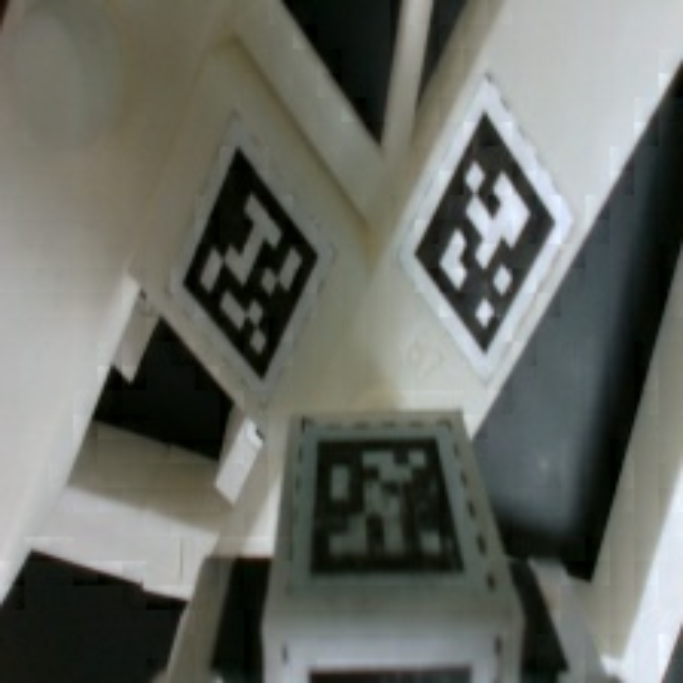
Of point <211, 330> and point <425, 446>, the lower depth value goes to point <425, 446>.
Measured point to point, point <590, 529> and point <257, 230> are one hundred ninety-seven millimetres apart.
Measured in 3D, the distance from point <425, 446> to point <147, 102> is sixty-one millimetres.
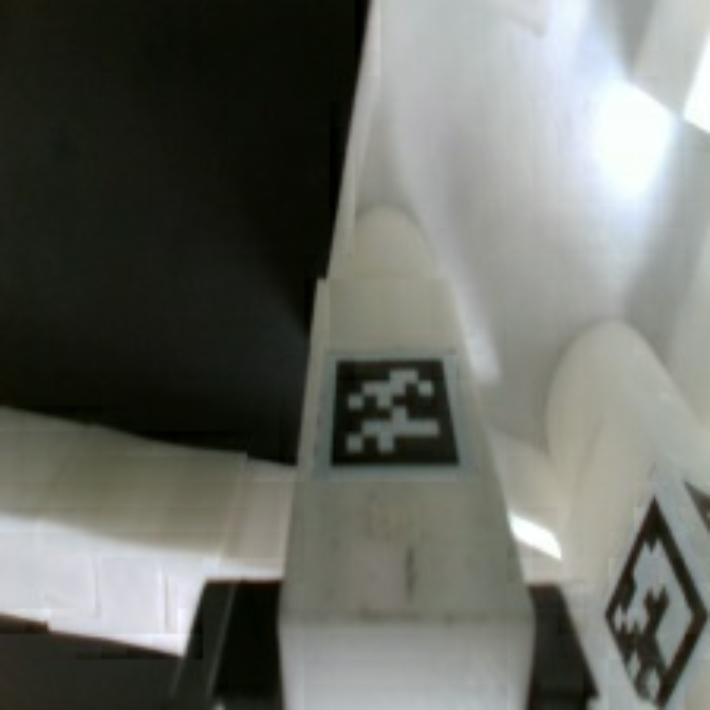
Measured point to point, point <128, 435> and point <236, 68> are seventy-seven millimetres apart.
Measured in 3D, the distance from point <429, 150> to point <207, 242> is sixty-seven millimetres.
